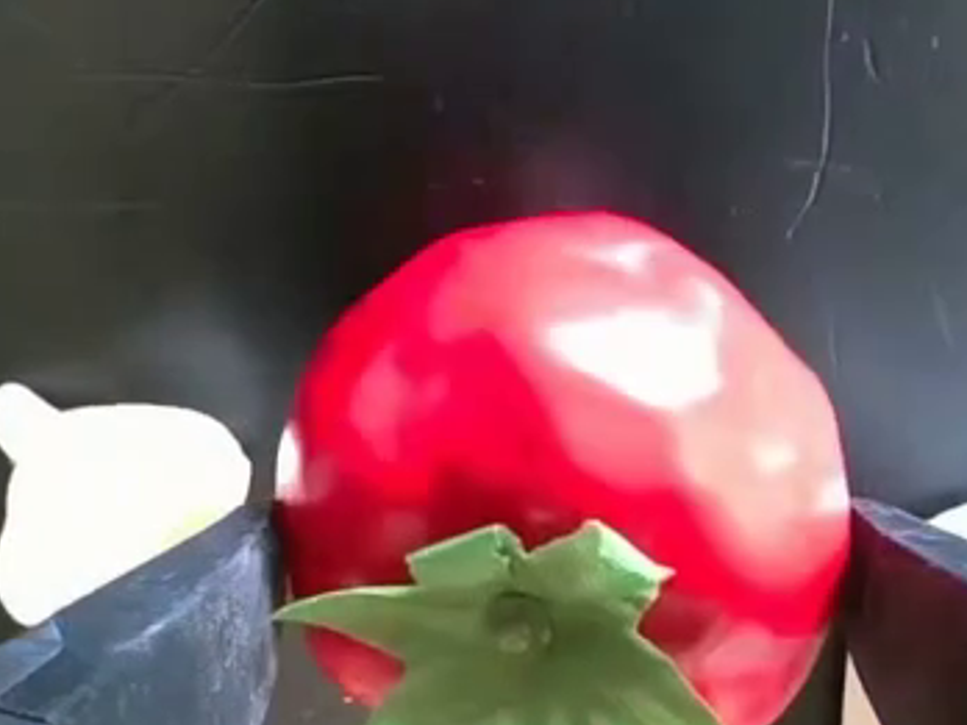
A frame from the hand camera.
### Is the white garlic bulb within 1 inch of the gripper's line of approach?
No

